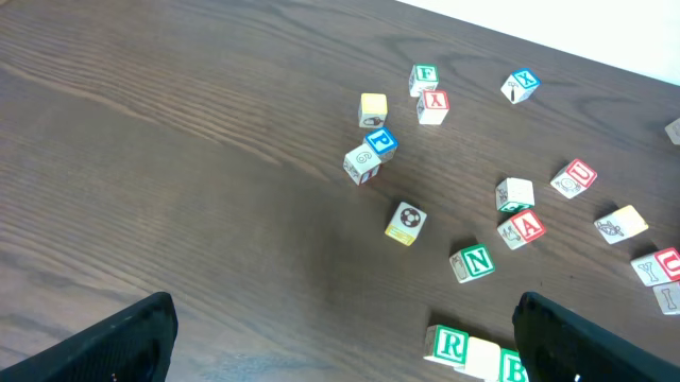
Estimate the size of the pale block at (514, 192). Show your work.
Actual span ≈ 3.7 cm
Edge pixels: (513, 178), (516, 211)
Span in the image = √((516 - 513)² + (211 - 178)²) = 33 px
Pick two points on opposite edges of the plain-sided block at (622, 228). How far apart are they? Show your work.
Actual span ≈ 3.1 cm
Edge pixels: (614, 212), (627, 238)
Span in the image = √((627 - 614)² + (238 - 212)²) = 29 px
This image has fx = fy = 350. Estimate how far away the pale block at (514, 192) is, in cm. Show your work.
Depth = focal length × actual span / span in the image = 350 × 3.7 / 33 = 39.2 cm
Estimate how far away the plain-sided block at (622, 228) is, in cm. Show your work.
Depth = focal length × actual span / span in the image = 350 × 3.1 / 29 = 37.4 cm
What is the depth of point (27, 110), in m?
0.407
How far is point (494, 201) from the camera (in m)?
0.409
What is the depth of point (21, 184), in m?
0.368
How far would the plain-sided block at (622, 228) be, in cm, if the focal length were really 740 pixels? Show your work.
Depth = focal length × actual span / span in the image = 740 × 3.1 / 29 = 79.1 cm
